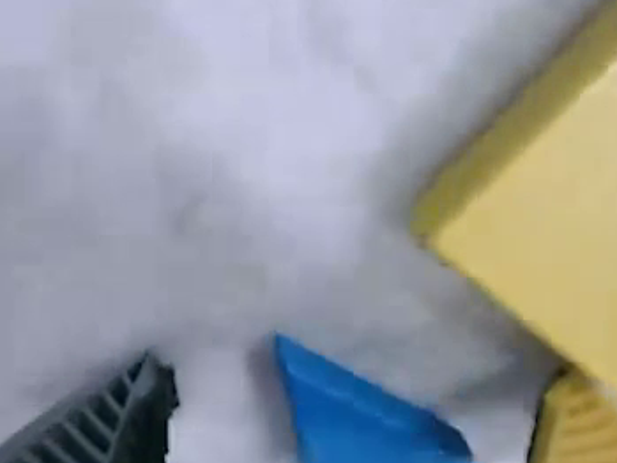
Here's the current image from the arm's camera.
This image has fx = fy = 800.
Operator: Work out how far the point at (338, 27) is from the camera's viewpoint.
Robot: Roughly 9.7 cm.
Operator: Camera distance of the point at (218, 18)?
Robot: Roughly 9.5 cm.
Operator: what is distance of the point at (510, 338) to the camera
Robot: Roughly 11.9 cm.
